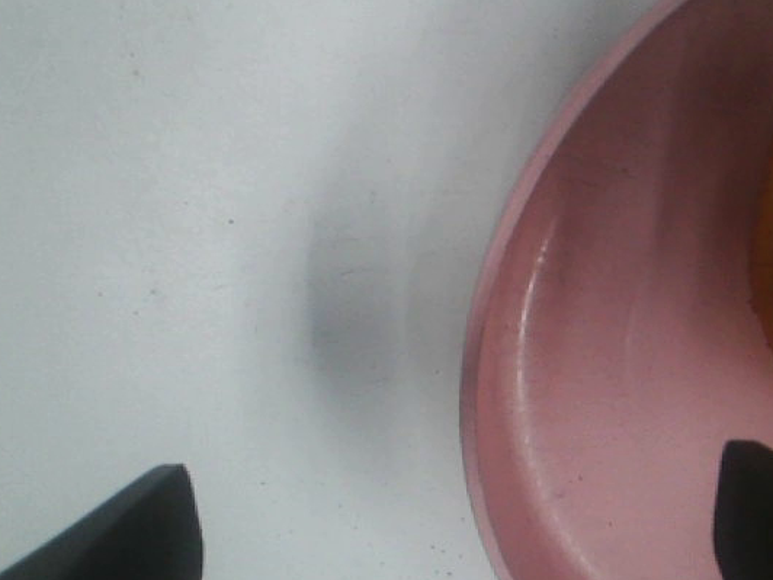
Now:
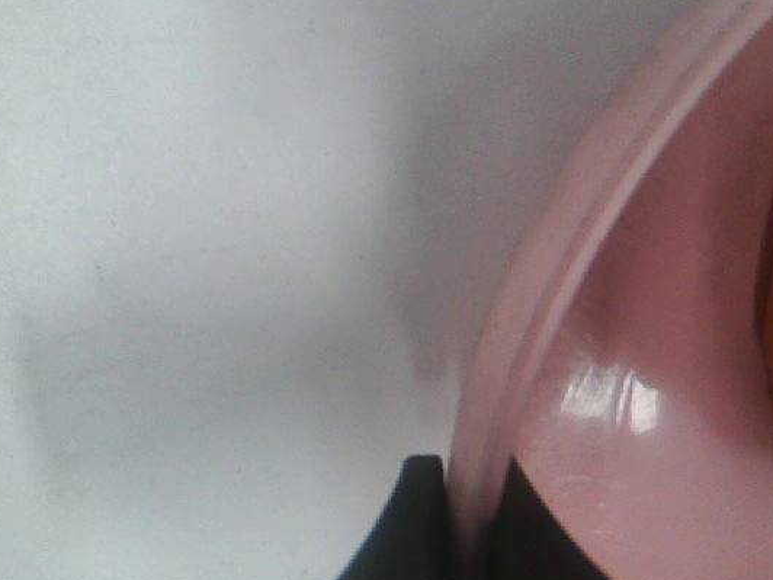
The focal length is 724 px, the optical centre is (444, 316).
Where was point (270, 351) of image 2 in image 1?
[486, 288]
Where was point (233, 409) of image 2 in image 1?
[447, 330]
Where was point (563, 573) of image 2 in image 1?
on the gripper
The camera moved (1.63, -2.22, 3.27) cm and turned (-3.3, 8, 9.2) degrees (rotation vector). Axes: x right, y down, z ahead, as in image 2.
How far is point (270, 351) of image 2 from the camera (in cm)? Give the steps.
Same point in image 1: (486, 288)
Lens distortion: small
Corrected for the turn = (486, 288) rotated by (3.3, -8, -9.2) degrees = (377, 248)
Shift in x = 377 − 270 = 107 px
Pixels from centre = 377 − 444 = -67 px
Depth = (focal length × move right − pixels from centre × move ahead) ÷ shift = (724 × 1.63 − (-67) × 3.27) ÷ 107 = (1180.12 − (-219.09)) ÷ 107 = 1399.21 ÷ 107 = 13.1 cm
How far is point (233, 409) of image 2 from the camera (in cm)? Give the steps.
Same point in image 1: (447, 330)
Lens distortion: small
Corrected for the turn = (447, 330) rotated by (3.3, -8, -9.2) degrees = (345, 296)
Shift in y = 296 − 409 = -113 px
Pixels from centre = 296 − 316 = -20 px
Depth = (focal length × move down − pixels from centre × move ahead) ÷ shift = (724 × (-2.22) − (-20) × 3.27) ÷ (-113) = (-1607.28 − (-65.4)) ÷ (-113) = -1541.88 ÷ (-113) = 13.6 cm
